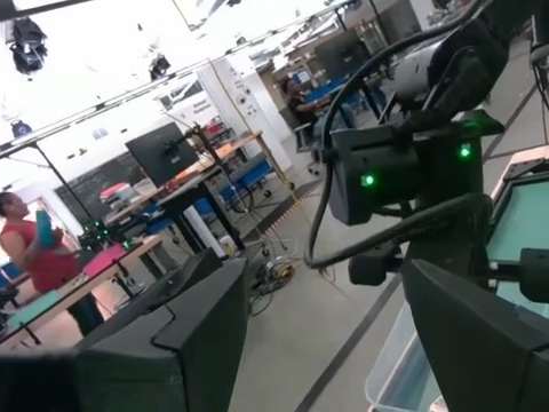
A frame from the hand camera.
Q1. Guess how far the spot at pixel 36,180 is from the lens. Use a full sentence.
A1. The depth at the spot at pixel 36,180 is 3.90 m.

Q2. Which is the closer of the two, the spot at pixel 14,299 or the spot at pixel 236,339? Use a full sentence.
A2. From the camera's viewpoint, the closer of the spot at pixel 14,299 and the spot at pixel 236,339 is the spot at pixel 236,339.

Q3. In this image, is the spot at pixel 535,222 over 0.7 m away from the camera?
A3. no

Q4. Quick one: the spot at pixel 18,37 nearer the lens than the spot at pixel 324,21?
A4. yes

